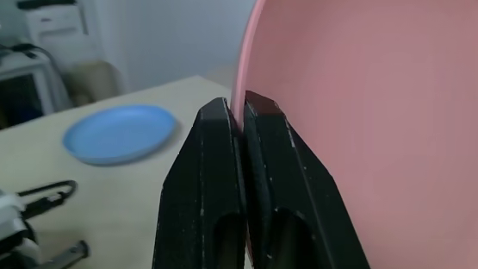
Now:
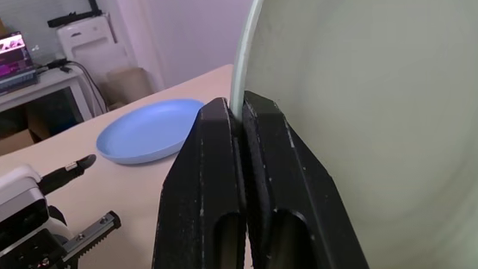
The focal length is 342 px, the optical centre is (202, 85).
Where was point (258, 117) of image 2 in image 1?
on the gripper
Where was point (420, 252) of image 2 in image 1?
out of view
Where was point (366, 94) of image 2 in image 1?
hidden
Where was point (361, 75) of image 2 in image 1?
hidden
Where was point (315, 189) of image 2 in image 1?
on the gripper
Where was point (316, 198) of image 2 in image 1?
on the gripper
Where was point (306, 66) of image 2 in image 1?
hidden
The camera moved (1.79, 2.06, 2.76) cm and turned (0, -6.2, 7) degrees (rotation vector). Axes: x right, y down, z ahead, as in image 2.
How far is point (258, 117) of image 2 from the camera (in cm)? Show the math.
Same point in image 1: it moves with the camera, so can't triangulate
Depth ~ 7.6 cm
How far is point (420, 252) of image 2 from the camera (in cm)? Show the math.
Same point in image 1: out of view, so can't triangulate
Depth ~ 13.6 cm
